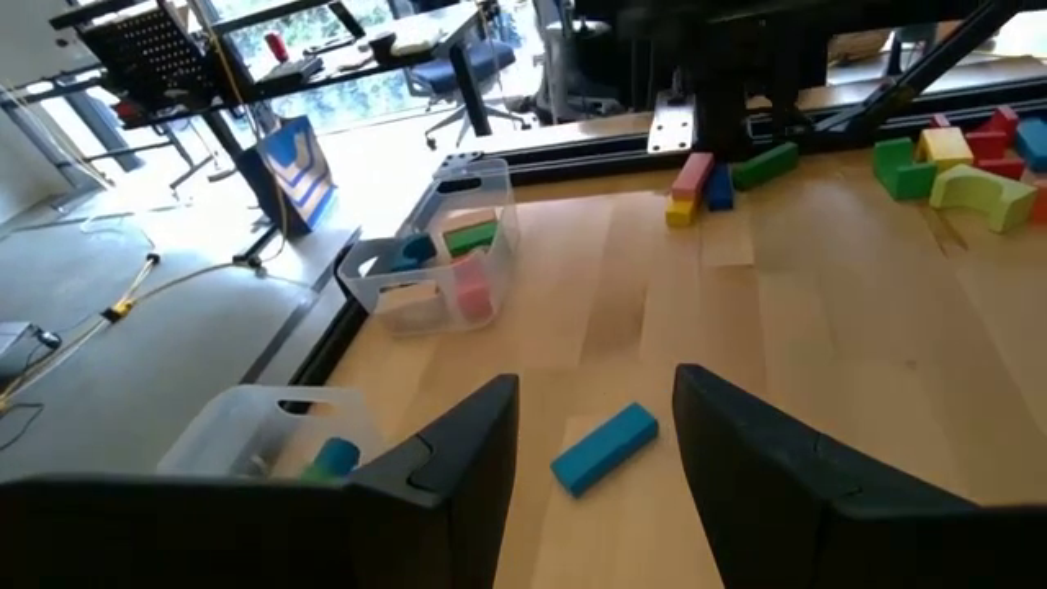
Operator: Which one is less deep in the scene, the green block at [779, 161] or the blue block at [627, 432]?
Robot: The blue block.
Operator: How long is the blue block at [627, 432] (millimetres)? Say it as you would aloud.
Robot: Seventy-four millimetres.
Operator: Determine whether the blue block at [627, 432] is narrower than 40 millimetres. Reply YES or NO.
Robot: YES.
